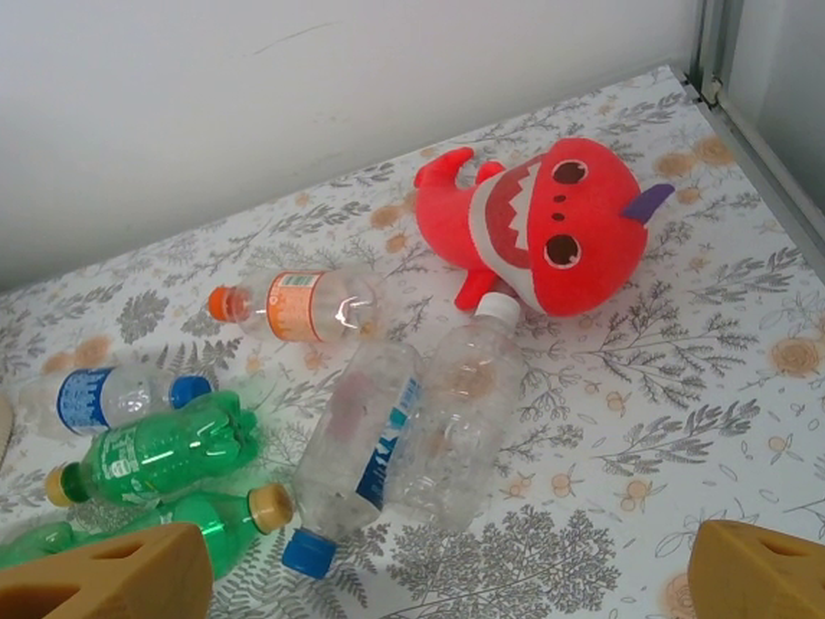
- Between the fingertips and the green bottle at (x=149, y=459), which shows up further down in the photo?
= the fingertips
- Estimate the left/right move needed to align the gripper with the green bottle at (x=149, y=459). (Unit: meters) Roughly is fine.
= 0.21 left
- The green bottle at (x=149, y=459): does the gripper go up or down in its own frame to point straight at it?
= down
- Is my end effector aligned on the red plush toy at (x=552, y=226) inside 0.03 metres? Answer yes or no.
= no
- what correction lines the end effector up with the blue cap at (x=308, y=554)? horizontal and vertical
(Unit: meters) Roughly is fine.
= 0.09 left, 0.20 down
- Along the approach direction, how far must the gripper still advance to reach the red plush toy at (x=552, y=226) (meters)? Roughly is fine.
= 0.30
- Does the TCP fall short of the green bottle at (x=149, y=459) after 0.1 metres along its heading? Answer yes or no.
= yes
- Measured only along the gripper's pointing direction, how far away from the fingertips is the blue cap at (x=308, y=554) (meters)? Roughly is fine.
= 0.19
